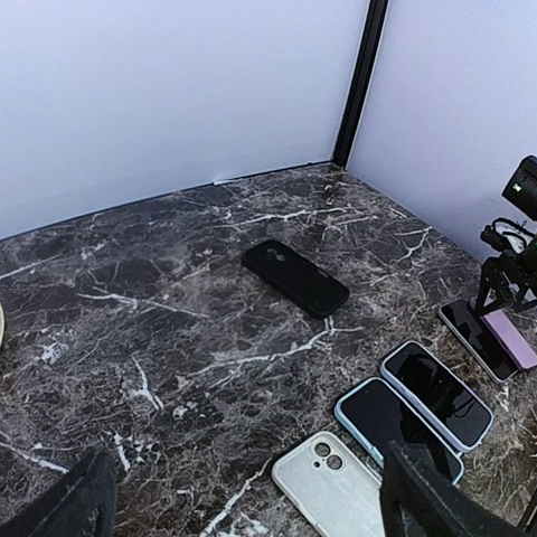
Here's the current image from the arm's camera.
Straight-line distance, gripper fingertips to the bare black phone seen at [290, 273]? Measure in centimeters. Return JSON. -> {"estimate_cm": 44.2}
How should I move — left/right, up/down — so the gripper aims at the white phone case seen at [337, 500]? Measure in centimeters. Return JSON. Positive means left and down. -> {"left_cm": -8.5, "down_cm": 22.5}
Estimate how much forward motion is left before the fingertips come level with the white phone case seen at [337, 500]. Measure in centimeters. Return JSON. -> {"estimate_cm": 12.6}
